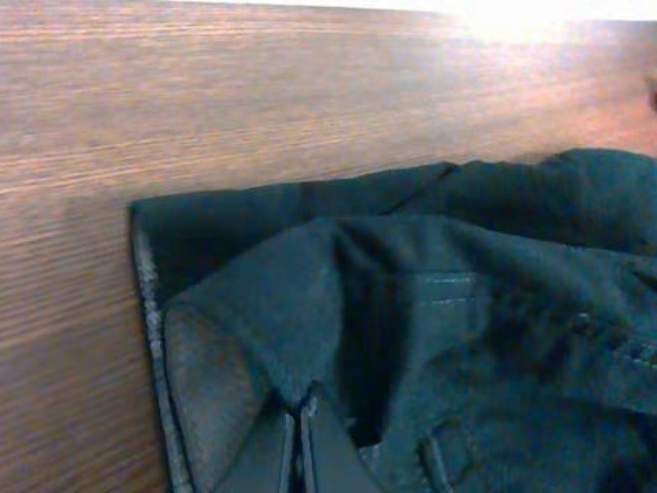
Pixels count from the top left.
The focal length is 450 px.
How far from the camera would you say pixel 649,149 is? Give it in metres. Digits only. 0.391
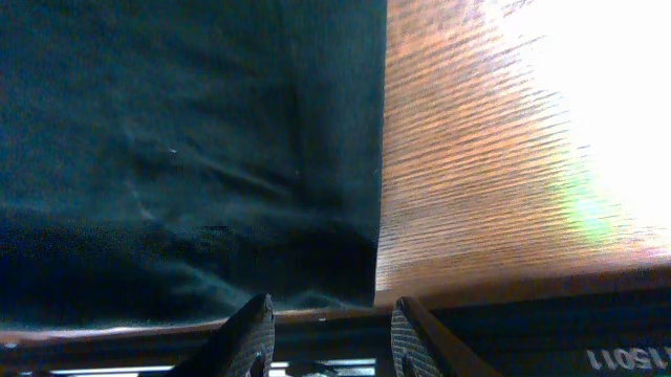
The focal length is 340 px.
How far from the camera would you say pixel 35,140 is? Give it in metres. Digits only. 0.083
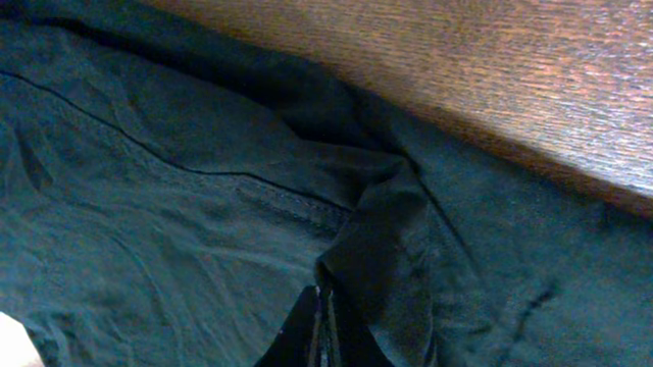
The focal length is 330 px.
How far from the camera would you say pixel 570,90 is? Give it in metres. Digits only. 0.089
